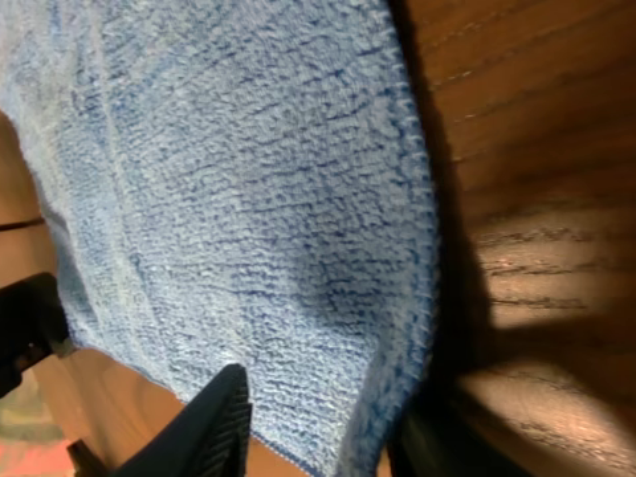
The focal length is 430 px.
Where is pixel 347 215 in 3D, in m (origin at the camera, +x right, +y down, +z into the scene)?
(0.006, -0.005, 0.085)

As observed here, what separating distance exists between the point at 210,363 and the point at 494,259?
0.12 metres

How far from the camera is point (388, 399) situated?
0.08 m

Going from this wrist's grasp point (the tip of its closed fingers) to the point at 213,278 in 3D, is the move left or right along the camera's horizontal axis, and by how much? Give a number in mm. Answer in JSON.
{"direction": "left", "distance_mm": 31}

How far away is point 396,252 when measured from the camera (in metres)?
0.08

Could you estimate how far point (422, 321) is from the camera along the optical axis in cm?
7.6

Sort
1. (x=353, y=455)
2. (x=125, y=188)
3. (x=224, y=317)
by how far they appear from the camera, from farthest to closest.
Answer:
(x=125, y=188) > (x=224, y=317) > (x=353, y=455)

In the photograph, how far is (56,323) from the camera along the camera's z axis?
11.99 inches

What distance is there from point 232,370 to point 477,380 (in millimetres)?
48

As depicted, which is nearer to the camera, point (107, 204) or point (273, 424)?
point (273, 424)

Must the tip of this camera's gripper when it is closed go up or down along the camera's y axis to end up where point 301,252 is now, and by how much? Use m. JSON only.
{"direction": "up", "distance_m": 0.031}

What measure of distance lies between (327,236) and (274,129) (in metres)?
0.03

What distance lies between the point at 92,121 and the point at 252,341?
0.352ft

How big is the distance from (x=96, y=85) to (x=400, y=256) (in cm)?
13.6

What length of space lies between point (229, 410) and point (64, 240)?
214 millimetres

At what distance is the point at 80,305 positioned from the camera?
0.26m

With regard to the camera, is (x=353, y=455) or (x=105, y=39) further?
(x=105, y=39)

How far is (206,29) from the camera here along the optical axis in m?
0.10

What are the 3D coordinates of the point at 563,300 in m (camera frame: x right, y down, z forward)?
(0.036, 0.009, 0.063)

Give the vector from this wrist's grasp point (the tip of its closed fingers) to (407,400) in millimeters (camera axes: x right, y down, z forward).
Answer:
(17, -6, -18)

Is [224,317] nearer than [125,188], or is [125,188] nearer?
[224,317]

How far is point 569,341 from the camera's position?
0.07 metres

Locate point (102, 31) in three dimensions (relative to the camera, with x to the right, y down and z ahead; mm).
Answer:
(-68, -65, 133)

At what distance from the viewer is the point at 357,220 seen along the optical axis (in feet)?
0.28

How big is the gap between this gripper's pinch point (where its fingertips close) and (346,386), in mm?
10

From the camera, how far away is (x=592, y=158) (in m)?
0.06

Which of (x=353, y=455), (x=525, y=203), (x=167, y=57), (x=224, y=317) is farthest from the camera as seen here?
(x=224, y=317)
